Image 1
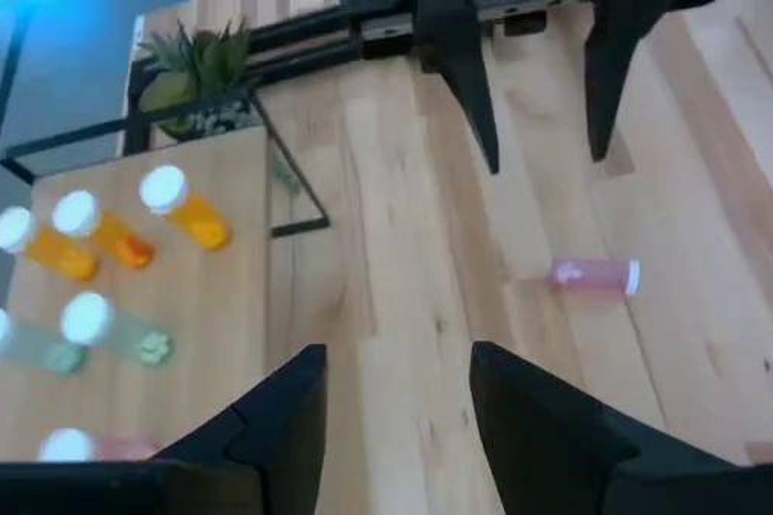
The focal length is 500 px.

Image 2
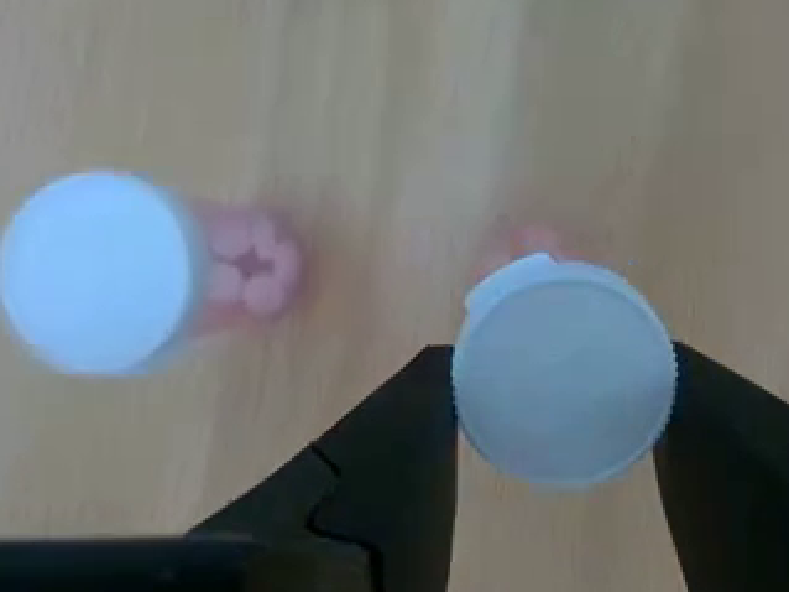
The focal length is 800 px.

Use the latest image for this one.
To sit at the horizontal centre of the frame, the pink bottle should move left.
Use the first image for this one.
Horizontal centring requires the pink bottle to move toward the left.
